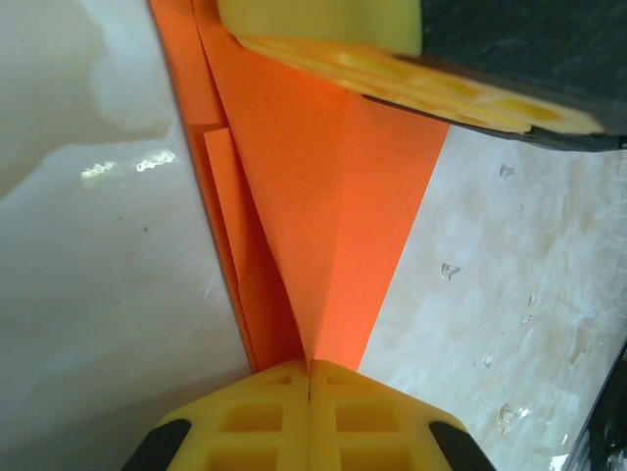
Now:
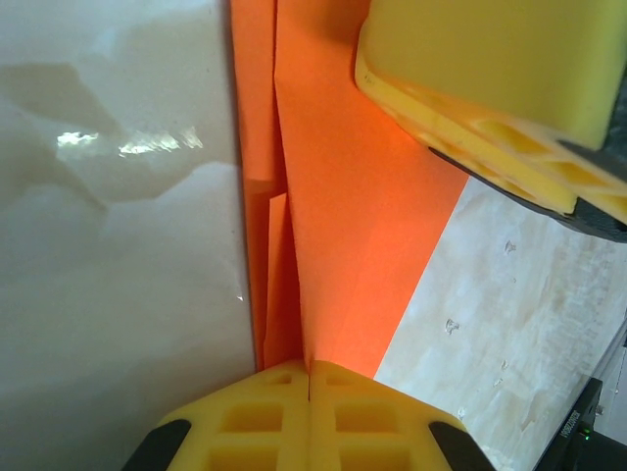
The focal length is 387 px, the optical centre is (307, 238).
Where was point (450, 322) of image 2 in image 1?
[446, 267]
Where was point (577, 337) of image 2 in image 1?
[621, 253]
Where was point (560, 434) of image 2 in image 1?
[622, 359]
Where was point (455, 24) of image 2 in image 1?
out of view
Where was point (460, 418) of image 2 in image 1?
[487, 365]
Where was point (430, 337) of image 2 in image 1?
[424, 287]
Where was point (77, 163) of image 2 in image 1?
out of view
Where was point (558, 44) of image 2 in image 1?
out of view
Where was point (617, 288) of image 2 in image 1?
out of view
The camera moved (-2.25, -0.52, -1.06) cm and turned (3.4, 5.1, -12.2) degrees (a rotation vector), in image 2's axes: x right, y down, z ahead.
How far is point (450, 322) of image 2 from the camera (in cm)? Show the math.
In image 1: (446, 267)
Lens distortion: small
Without the rotation = (446, 267) rotated by (-3.4, -5.1, 12.2) degrees = (398, 314)
Shift in x = 398 - 450 = -52 px
Pixels from centre = 398 - 307 = 91 px
Depth = (focal length * move right - pixels from centre * move ahead) / shift = (387 * (-2.25) - 91 * (-1.06)) / (-52) = (-870.75 - (-96.46)) / (-52) = -774.29 / (-52) = 14.9 cm
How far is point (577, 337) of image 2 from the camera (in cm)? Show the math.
In image 1: (621, 253)
Lens distortion: small
Without the rotation = (621, 253) rotated by (-3.4, -5.1, 12.2) degrees = (558, 333)
Shift in x = 558 - 577 = -19 px
Pixels from centre = 558 - 307 = 251 px
Depth = (focal length * move right - pixels from centre * move ahead) / shift = (387 * (-2.25) - 251 * (-1.06)) / (-19) = (-870.75 - (-266.06)) / (-19) = -604.69 / (-19) = 31.8 cm
